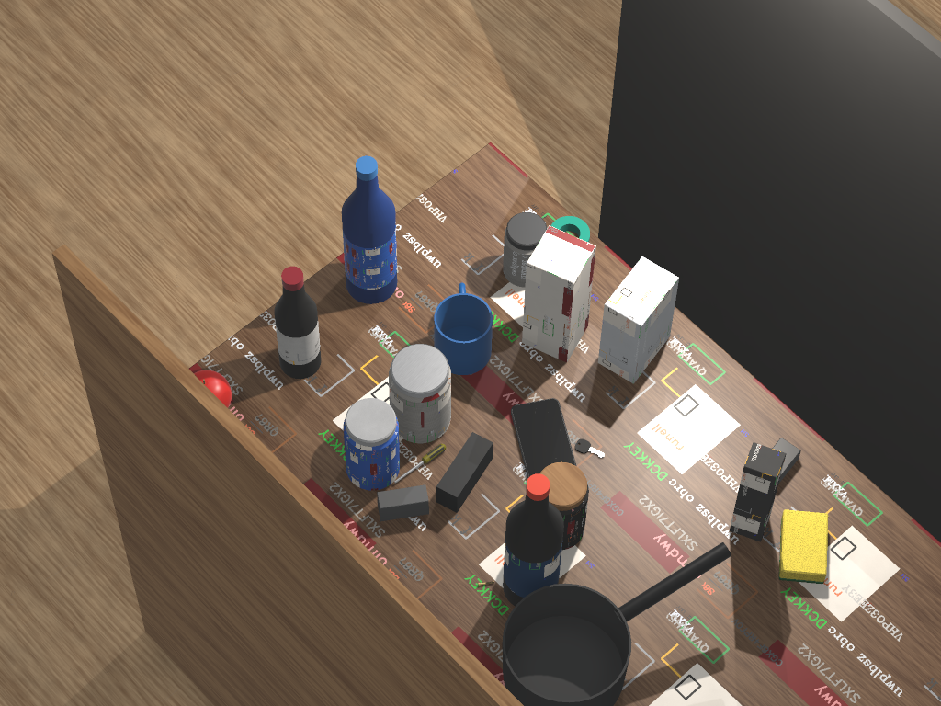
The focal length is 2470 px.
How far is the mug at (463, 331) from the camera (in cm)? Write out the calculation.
Actual size ≈ 13.1 cm
Opposite edges: (463, 283), (463, 374)
Size in pixels = 374 - 283 = 91 px
Depth = focal length * actual size / size in pixels = 2470 * 13.1 / 91 = 355.6 cm
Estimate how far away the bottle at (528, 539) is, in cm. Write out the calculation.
Actual size ≈ 7.3 cm
Opposite edges: (506, 538), (562, 542)
Size in pixels = sqrt((562 - 506)^2 + (542 - 538)^2) = 56 px
Depth = focal length * actual size / size in pixels = 2470 * 7.3 / 56 = 322.0 cm
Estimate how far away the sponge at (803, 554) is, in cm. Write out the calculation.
Actual size ≈ 10.1 cm
Opposite edges: (802, 581), (805, 511)
Size in pixels = sqrt((805 - 802)^2 + (581 - 511)^2) = 70 px
Depth = focal length * actual size / size in pixels = 2470 * 10.1 / 70 = 356.4 cm
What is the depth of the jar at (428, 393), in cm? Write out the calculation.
Actual size ≈ 8.5 cm
Opposite edges: (389, 393), (450, 393)
Size in pixels = 450 - 389 = 61 px
Depth = focal length * actual size / size in pixels = 2470 * 8.5 / 61 = 344.2 cm
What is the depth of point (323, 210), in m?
4.539
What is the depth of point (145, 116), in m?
4.642
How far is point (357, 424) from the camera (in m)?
3.357
